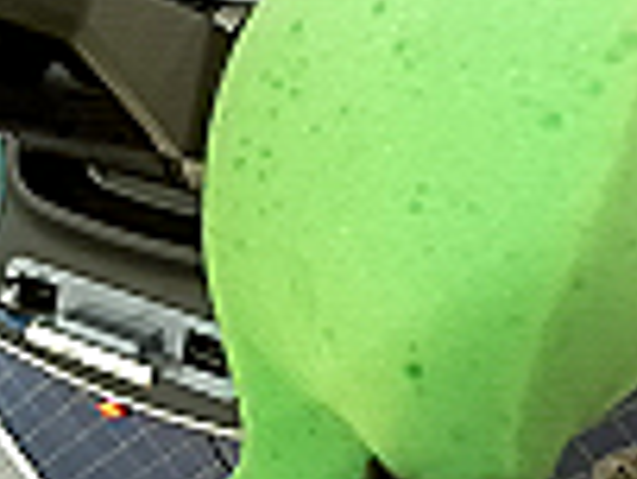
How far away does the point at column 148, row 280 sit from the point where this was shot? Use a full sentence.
The point at column 148, row 280 has a depth from the camera of 16.3 inches.

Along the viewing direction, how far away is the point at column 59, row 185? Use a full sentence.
The point at column 59, row 185 is at a depth of 16.9 inches.

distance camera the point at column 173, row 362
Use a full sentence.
Along the camera's viewing axis, the point at column 173, row 362 is 16.2 inches out.

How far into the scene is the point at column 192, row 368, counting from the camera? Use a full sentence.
The point at column 192, row 368 sits 16.1 inches from the camera.

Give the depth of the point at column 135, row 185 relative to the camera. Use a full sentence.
The point at column 135, row 185 sits 17.7 inches from the camera.

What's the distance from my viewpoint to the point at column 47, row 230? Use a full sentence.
In camera coordinates, the point at column 47, row 230 has a depth of 17.0 inches.

